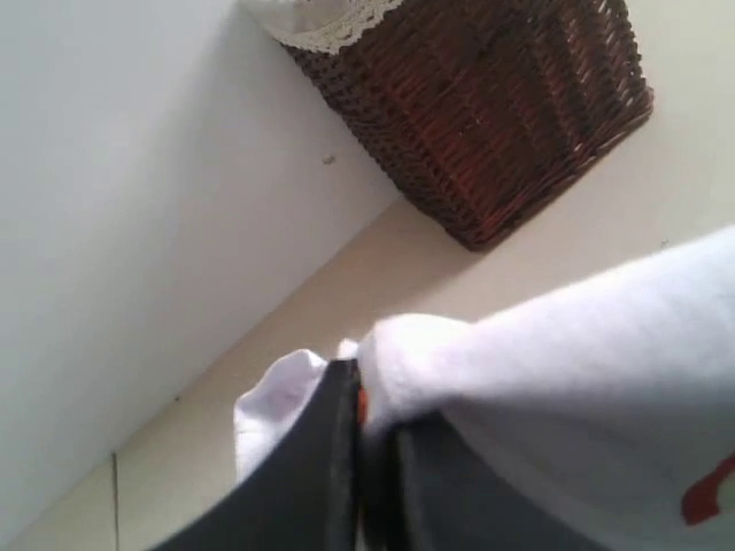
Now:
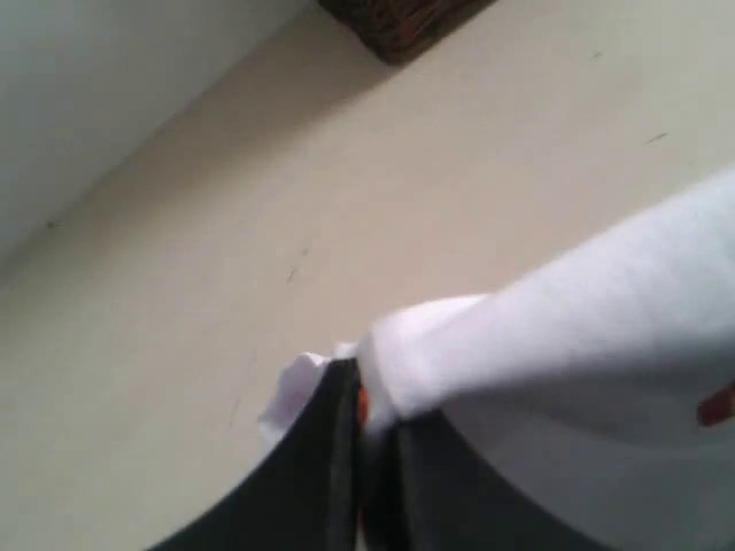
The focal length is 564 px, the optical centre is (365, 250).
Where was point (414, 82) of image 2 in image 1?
[497, 268]
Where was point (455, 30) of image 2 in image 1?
[529, 221]
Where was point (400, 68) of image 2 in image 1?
[482, 255]
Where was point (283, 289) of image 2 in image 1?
hidden
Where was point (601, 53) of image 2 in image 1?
[667, 244]
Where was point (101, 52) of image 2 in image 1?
[231, 255]
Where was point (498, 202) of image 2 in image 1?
hidden
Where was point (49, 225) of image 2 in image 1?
[178, 400]
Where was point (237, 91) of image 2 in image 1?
[339, 275]
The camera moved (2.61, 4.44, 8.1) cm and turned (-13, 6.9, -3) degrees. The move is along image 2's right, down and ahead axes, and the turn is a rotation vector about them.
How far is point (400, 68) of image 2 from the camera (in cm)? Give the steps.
Match in image 1: (482, 255)
Lens distortion: small
With the camera's turn undone = (482, 255) rotated by (13, -6.9, 3) degrees = (417, 130)
Parallax in y = 130 - 68 = 62 px
Pixels from centre = 130 - 250 = -120 px
Depth = (focal length * move down - pixels from centre * move ahead) / parallax = (564 * 4.44 - (-120) * 8.1) / 62 = (2504.16 - (-972)) / 62 = 3476.16 / 62 = 56.1 cm
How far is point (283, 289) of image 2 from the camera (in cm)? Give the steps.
Match in image 1: hidden, so can't triangulate
Estimated depth: about 48.4 cm
